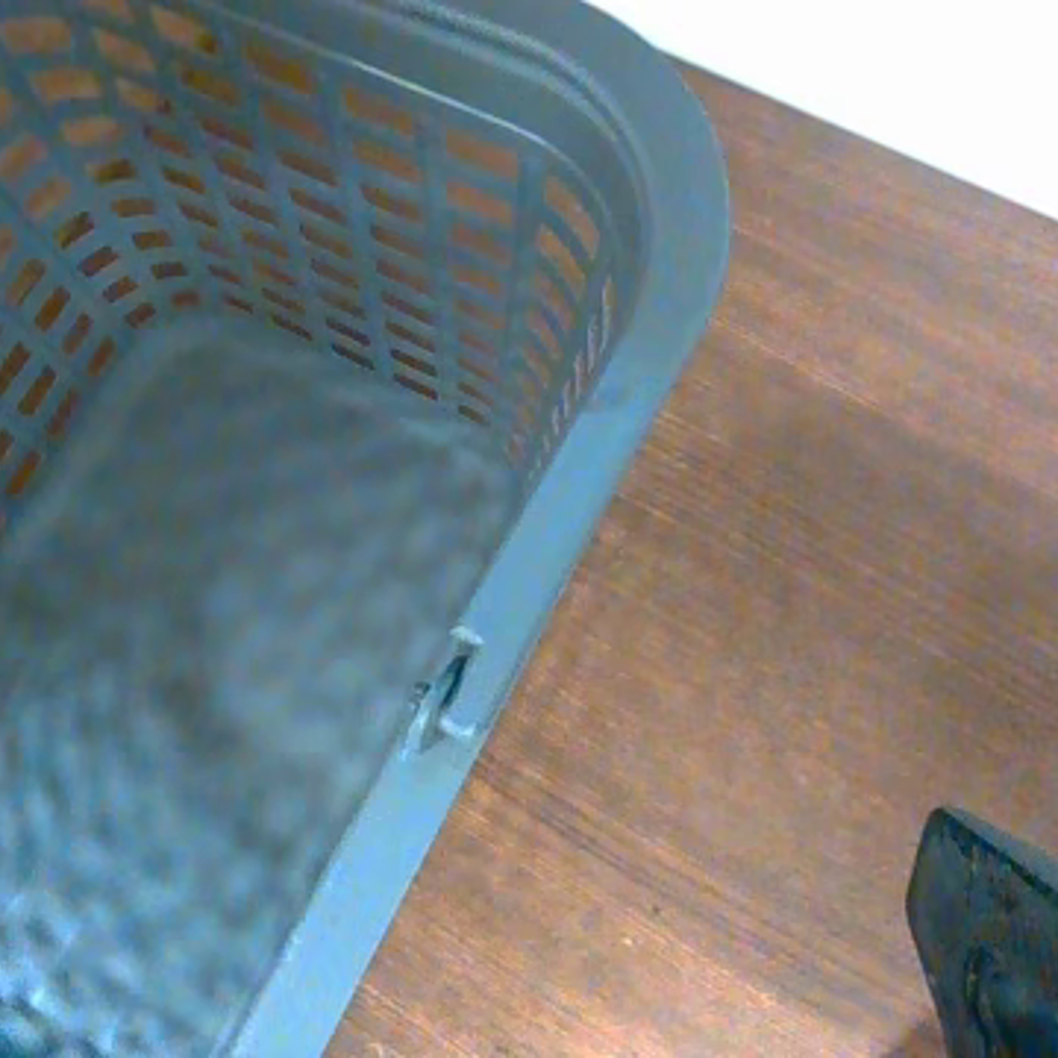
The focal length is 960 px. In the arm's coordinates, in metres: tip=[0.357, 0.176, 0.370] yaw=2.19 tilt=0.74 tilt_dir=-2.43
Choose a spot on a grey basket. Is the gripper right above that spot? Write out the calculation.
Grey basket: at (274, 254)
Spot straight below the gripper: (509, 817)
Error right in the picture ≈ -0.100 m
Error up in the picture ≈ 0.237 m
Picture right, in the arm's axes = (cos(yaw), sin(yaw)) = (cos(2.19), sin(2.19)) = (-0.580, 0.814)
Picture up, in the arm's axes = (-sin(yaw), cos(yaw)) = (-0.814, -0.580)
Move = error right · picture right + error up · picture up = -0.100 · (-0.580, 0.814) + 0.237 · (-0.814, -0.580) = (-0.135, -0.219) m
Goal = tip + move = (0.357, 0.176) + (-0.135, -0.219) = (0.222, -0.043) m
Length of the move = √((-0.135)² + (-0.219)²) = 0.257 m
Lined up (within 0.02 m)? 0.257 ≥ 0.02, so no
